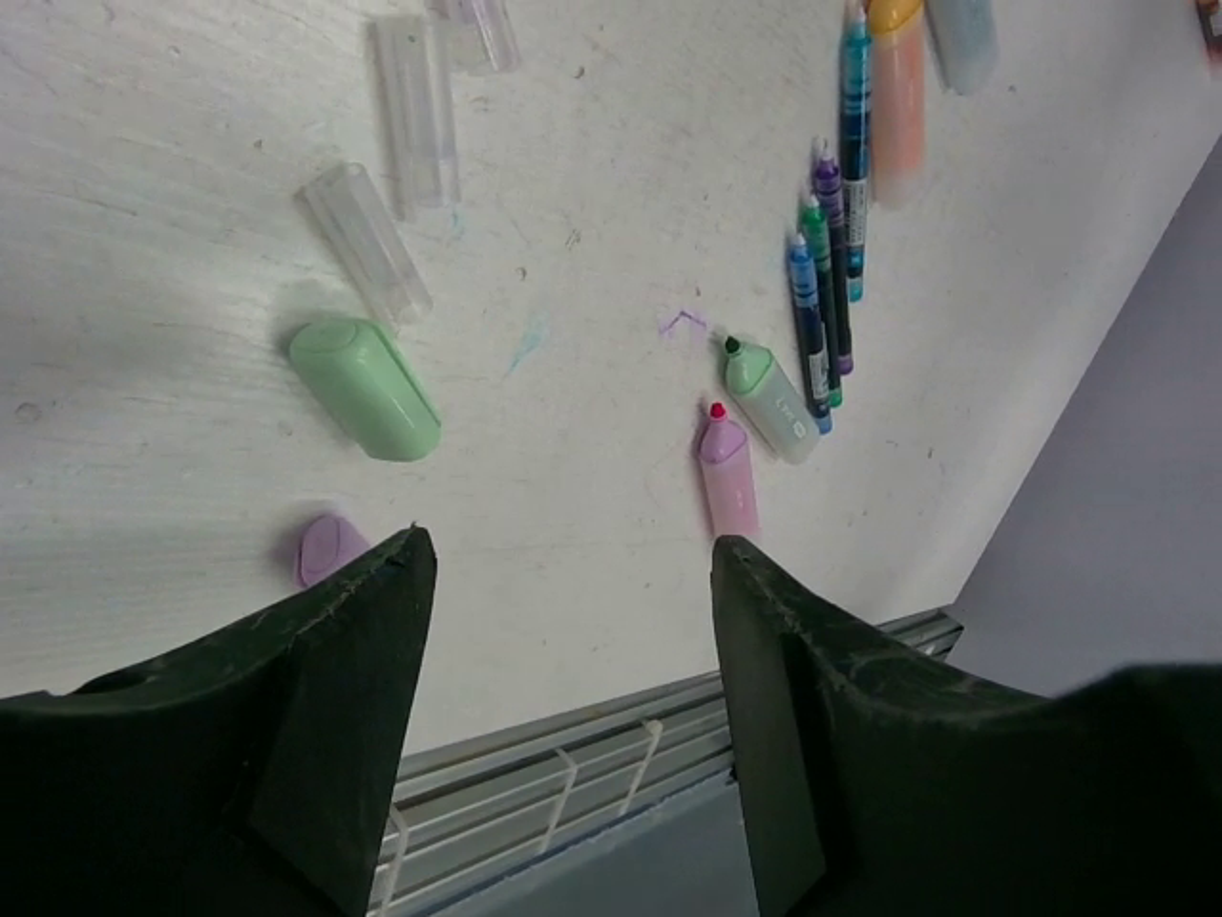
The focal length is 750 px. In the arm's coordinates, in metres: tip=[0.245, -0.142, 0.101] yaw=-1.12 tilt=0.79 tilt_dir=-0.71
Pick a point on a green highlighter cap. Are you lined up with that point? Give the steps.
Green highlighter cap: at (346, 358)
Going straight down, the gripper lands at: (402, 424)
Offset right in the picture ≈ -0.010 m
Offset up in the picture ≈ 0.021 m
Picture right, in the arm's axes = (cos(yaw), sin(yaw)) = (cos(-1.12), sin(-1.12)) = (0.436, -0.900)
Picture up, in the arm's axes = (-sin(yaw), cos(yaw)) = (0.900, 0.436)
Move = offset right * picture right + offset up * picture up = -0.010 * (0.436, -0.900) + 0.021 * (0.900, 0.436) = (0.015, 0.018) m
Goal = tip + move = (0.245, -0.142) + (0.015, 0.018) = (0.260, -0.124) m
Distance to move = sqrt(0.015^2 + 0.018^2) = 0.023 m
Lined up (within 0.02 m)? 0.023 >= 0.02, so no
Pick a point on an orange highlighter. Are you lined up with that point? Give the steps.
Orange highlighter: at (898, 42)
Going straight down, the gripper lands at: (402, 424)
Offset right in the picture ≈ 0.210 m
Offset up in the picture ≈ 0.073 m
Picture right, in the arm's axes = (cos(yaw), sin(yaw)) = (cos(-1.12), sin(-1.12)) = (0.436, -0.900)
Picture up, in the arm's axes = (-sin(yaw), cos(yaw)) = (0.900, 0.436)
Move = offset right * picture right + offset up * picture up = 0.210 * (0.436, -0.900) + 0.073 * (0.900, 0.436) = (0.157, -0.157) m
Goal = tip + move = (0.245, -0.142) + (0.157, -0.157) = (0.402, -0.299) m
Distance to move = sqrt(0.157^2 + (-0.157)^2) = 0.222 m
Lined up (within 0.02 m)? 0.222 >= 0.02, so no
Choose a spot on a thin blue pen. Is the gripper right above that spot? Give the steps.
Thin blue pen: at (812, 352)
Going straight down, the gripper lands at: (402, 424)
Offset right in the picture ≈ 0.203 m
Offset up in the picture ≈ -0.049 m, ignoring height (the point only appears above the landing spot because of the viewpoint)
Picture right, in the arm's axes = (cos(yaw), sin(yaw)) = (cos(-1.12), sin(-1.12)) = (0.436, -0.900)
Picture up, in the arm's axes = (-sin(yaw), cos(yaw)) = (0.900, 0.436)
Move = offset right * picture right + offset up * picture up = 0.203 * (0.436, -0.900) + (-0.049) * (0.900, 0.436) = (0.044, -0.204) m
Goal = tip + move = (0.245, -0.142) + (0.044, -0.204) = (0.289, -0.346) m
Distance to move = sqrt(0.044^2 + (-0.204)^2) = 0.209 m
Lined up (within 0.02 m)? 0.209 >= 0.02, so no
